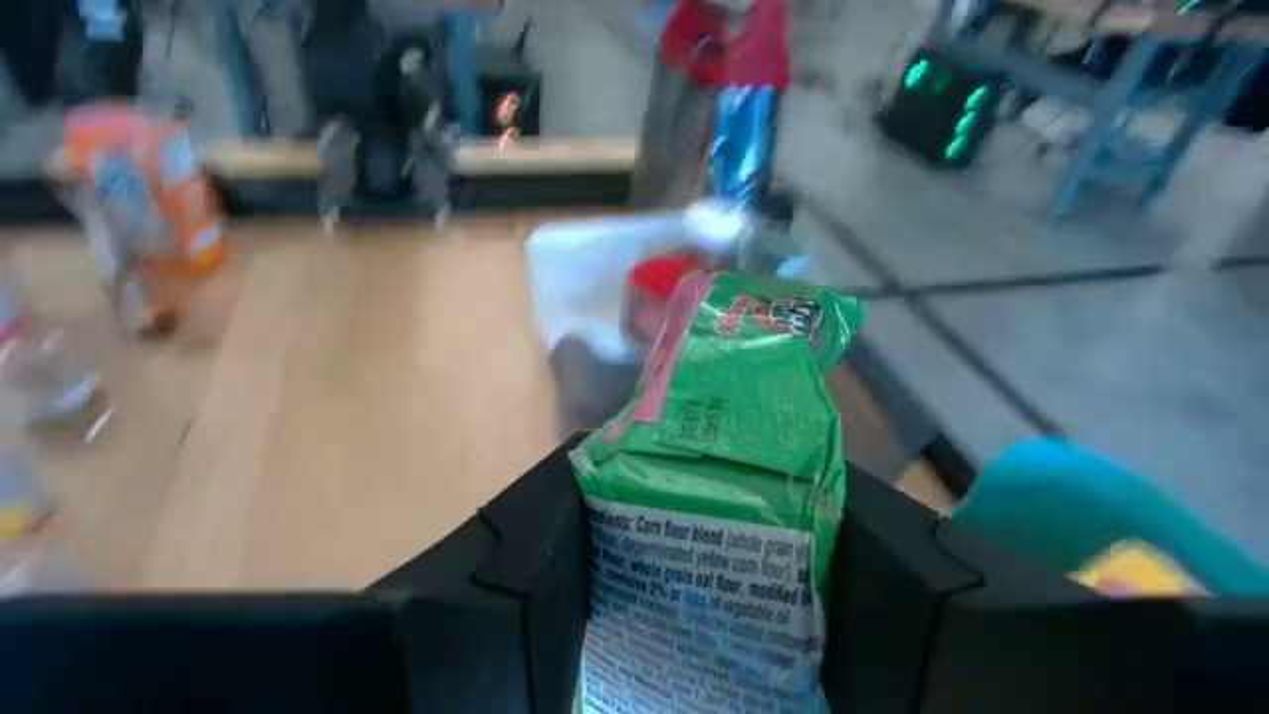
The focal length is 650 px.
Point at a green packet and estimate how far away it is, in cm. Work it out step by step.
Position in the image: (710, 469)
Endpoints: (579, 486), (841, 509)
Span in the image = √((841 − 579)² + (509 − 486)²) = 263 px
Physical span ≈ 3.4 cm
Depth = focal length × physical span ÷ span in the image = 650 × 3.4 ÷ 263 = 8.4 cm
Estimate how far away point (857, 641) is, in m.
0.076
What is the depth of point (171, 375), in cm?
44.3
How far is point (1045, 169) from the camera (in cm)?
342.8
